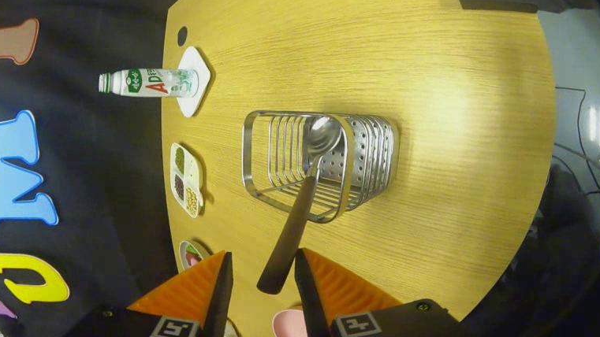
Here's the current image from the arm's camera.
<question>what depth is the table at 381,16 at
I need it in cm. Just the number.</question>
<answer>19.4</answer>
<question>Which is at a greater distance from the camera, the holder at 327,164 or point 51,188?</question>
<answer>point 51,188</answer>
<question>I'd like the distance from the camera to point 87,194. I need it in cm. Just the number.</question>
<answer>47.9</answer>
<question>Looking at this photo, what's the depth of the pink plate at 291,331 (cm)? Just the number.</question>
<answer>31.0</answer>
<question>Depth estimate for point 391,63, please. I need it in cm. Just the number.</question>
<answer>20.1</answer>
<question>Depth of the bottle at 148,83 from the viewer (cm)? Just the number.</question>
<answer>37.8</answer>
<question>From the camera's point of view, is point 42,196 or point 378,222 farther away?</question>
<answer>point 42,196</answer>
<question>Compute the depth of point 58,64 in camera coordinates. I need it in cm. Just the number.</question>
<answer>36.0</answer>
